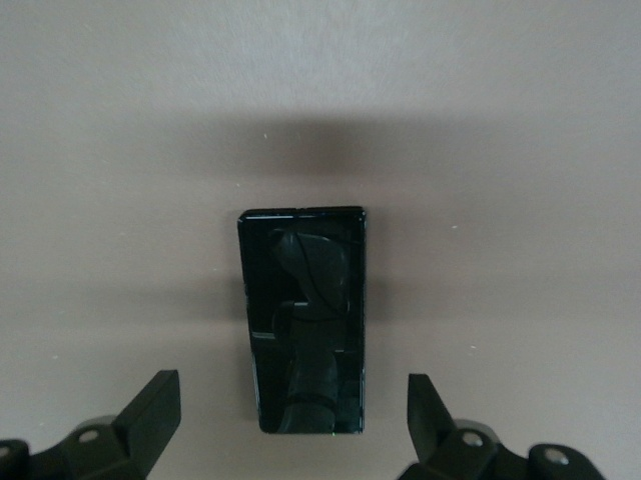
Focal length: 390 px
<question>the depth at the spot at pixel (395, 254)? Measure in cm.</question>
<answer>23.5 centimetres</answer>
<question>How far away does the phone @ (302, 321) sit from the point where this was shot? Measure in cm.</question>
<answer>23.6 centimetres</answer>
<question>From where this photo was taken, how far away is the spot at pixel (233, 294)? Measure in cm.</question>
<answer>24.4 centimetres</answer>
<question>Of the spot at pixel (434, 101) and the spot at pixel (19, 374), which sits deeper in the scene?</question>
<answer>the spot at pixel (19, 374)</answer>
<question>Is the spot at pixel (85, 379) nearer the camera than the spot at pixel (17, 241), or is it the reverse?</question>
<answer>the spot at pixel (17, 241)</answer>
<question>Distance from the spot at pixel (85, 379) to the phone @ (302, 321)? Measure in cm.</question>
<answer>16.2 centimetres</answer>
